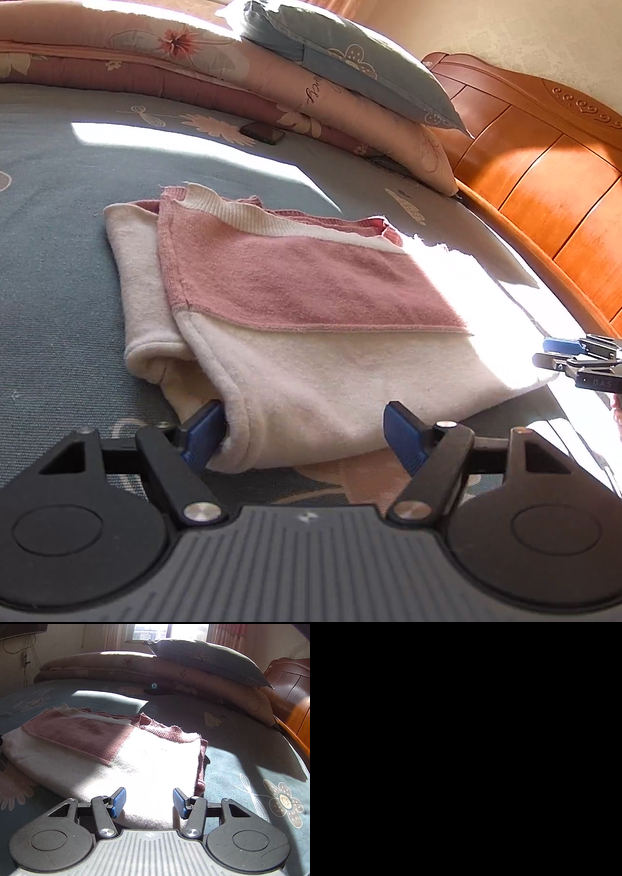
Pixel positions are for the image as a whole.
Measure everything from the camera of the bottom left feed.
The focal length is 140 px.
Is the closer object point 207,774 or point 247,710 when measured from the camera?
point 207,774

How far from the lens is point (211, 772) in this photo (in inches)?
10.48

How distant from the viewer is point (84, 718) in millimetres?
335

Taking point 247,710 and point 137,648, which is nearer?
point 247,710

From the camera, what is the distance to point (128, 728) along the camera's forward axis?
0.311 meters

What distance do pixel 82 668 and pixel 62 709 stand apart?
70.7cm

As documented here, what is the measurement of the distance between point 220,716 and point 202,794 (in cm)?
43.3

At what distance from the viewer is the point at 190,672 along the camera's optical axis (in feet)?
2.088

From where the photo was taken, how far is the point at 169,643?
0.582 meters

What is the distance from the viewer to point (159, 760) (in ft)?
0.811

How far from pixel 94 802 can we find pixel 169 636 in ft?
8.630

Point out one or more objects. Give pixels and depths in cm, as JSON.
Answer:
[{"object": "sweater", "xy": [77, 732], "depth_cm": 28.9}]

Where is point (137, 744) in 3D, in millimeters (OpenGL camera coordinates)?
(-25, 24, -272)

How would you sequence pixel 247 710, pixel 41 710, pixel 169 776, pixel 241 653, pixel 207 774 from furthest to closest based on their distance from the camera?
pixel 241 653 → pixel 247 710 → pixel 41 710 → pixel 207 774 → pixel 169 776

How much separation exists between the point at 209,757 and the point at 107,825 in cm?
28.2

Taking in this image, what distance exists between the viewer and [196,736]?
1.005 ft

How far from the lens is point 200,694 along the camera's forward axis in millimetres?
714

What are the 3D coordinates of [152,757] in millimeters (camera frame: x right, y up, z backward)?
(4, 0, -250)
